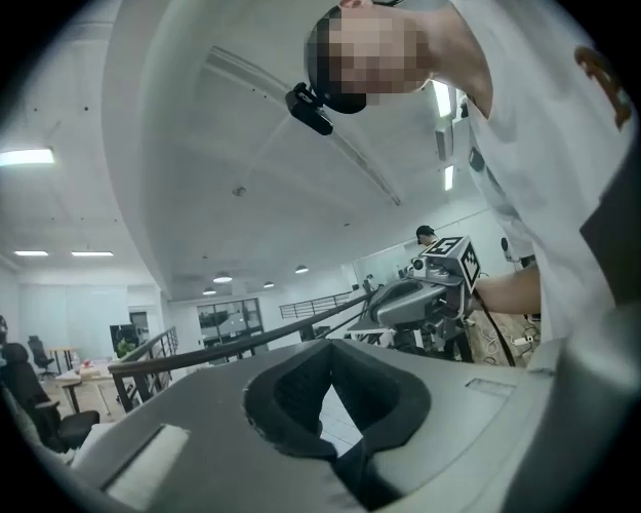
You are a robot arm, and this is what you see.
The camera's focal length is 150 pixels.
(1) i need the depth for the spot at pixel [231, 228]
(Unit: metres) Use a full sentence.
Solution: From the lens, the spot at pixel [231, 228] is about 3.429m away.
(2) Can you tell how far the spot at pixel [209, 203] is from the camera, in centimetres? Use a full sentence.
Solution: The spot at pixel [209, 203] is at a depth of 259.0cm.
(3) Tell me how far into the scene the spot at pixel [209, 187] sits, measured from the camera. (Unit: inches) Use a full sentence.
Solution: The z-distance from the camera to the spot at pixel [209, 187] is 89.8in.
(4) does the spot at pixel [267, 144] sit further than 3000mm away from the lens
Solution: No
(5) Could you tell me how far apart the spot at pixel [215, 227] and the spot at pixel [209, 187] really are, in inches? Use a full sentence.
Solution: The real-world distance between the spot at pixel [215, 227] and the spot at pixel [209, 187] is approximately 46.5in.
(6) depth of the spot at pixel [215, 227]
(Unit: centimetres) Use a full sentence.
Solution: From the lens, the spot at pixel [215, 227] is about 321.1cm away.
